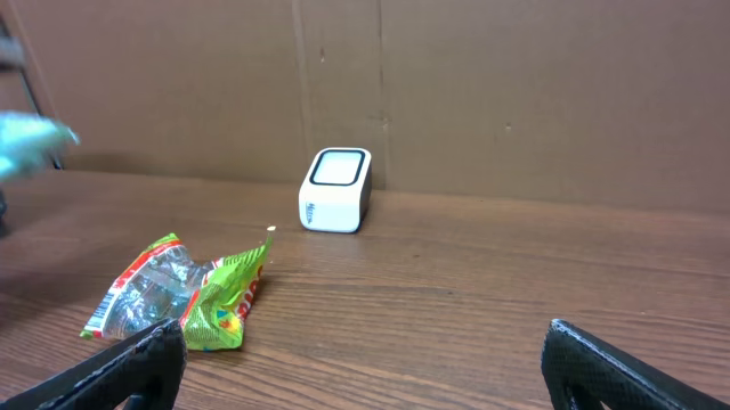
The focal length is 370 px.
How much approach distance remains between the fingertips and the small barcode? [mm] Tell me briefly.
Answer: It's 179mm.
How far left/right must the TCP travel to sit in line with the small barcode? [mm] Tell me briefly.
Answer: About 239mm to the left, I think.
